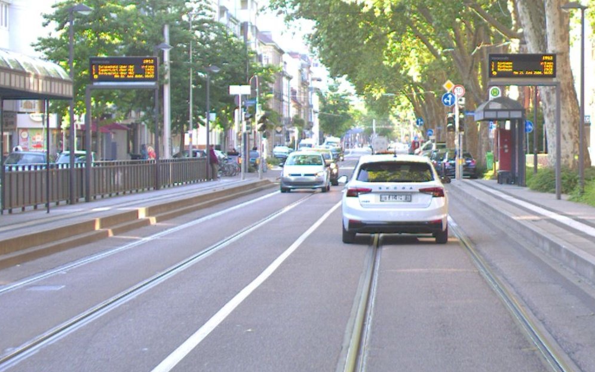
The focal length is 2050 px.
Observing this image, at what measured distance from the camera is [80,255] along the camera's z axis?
28.6 meters

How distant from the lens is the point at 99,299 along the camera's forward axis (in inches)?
812

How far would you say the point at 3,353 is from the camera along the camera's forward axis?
604 inches

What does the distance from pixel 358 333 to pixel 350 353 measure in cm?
152

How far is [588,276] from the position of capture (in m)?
21.6

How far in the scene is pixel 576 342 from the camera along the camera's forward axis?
15.9m

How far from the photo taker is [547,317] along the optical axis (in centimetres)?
1834

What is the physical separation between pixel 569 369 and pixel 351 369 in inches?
58.6

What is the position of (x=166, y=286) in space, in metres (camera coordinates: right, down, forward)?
(-1.42, 1.09, 22.40)

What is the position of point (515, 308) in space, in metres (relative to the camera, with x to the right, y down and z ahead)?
(2.07, 1.16, 19.32)

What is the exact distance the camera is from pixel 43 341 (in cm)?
1622

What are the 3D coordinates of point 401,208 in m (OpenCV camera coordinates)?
(1.62, 0.35, 31.93)

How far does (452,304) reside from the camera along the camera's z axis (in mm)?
19697

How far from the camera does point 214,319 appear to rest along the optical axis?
58.4 ft
